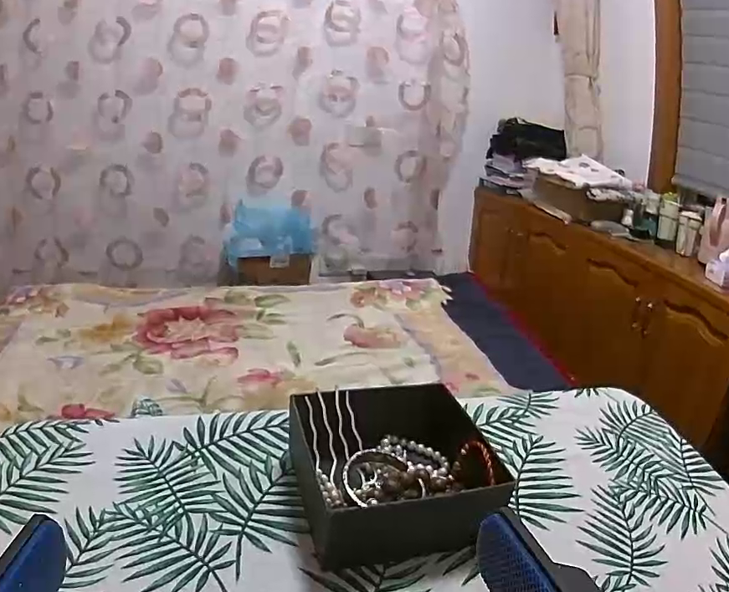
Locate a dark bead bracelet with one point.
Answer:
(404, 485)

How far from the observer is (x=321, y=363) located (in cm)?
114.1

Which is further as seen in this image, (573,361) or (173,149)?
(173,149)

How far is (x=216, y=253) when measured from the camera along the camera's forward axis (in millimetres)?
2173

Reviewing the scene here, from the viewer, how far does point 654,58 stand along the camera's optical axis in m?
1.74

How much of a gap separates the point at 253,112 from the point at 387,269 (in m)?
0.93

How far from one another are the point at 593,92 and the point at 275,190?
1509mm

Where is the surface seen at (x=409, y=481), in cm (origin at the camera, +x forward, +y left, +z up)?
(34.9, -3.5, -13.0)

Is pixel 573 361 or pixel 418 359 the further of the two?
pixel 573 361

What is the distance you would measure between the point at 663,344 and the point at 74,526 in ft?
5.19

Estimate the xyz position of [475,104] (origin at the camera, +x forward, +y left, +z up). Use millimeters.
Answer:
(2299, -549, 910)

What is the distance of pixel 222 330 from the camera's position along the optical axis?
1.24 m

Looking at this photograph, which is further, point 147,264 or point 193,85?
point 147,264

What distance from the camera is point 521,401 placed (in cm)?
50.1

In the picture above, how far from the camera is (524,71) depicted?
2.31 metres

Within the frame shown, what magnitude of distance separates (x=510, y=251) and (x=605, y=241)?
60.1cm

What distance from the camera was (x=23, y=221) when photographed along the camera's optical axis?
1825mm

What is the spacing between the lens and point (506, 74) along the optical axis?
2288 millimetres
